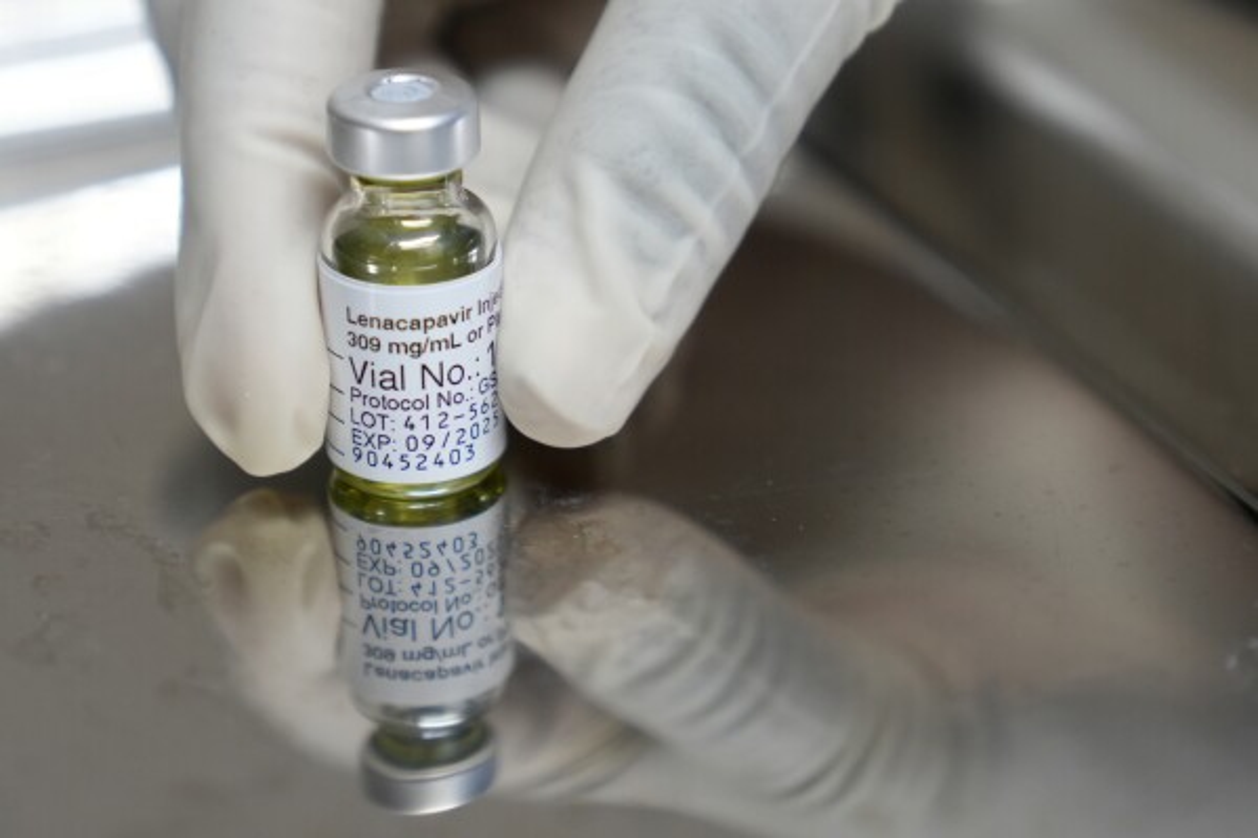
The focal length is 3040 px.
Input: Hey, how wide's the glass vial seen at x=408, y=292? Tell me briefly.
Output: Close to 0.6 inches.
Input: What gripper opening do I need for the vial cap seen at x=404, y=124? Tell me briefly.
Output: Around 0.5 inches across.
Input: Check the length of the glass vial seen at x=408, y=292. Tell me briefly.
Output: Roughly 1.5 inches at its longest.
